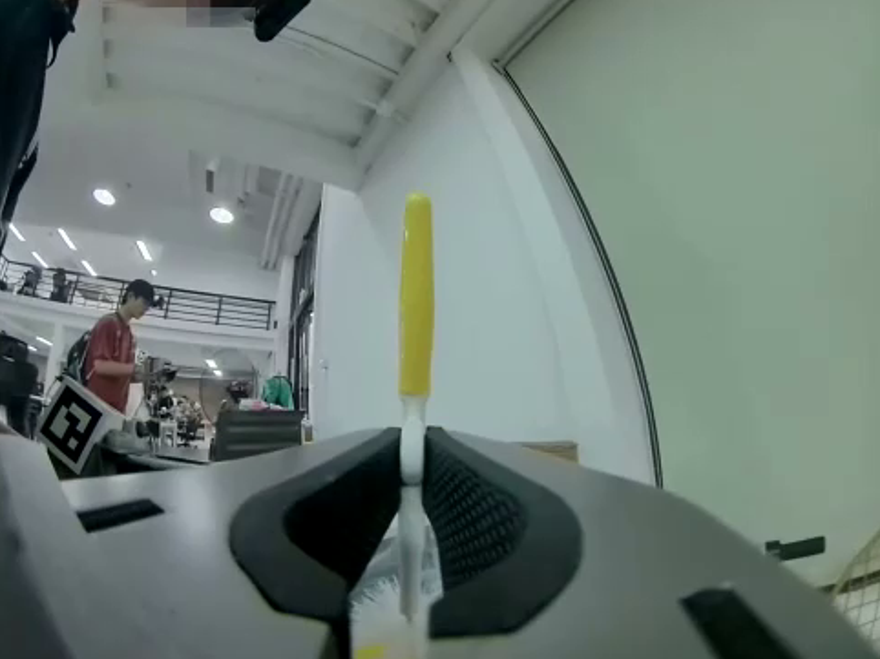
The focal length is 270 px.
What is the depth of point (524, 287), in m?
0.732
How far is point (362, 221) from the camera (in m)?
1.827
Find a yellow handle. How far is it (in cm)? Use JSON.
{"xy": [417, 294], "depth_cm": 10.9}
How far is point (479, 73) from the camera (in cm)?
93.9
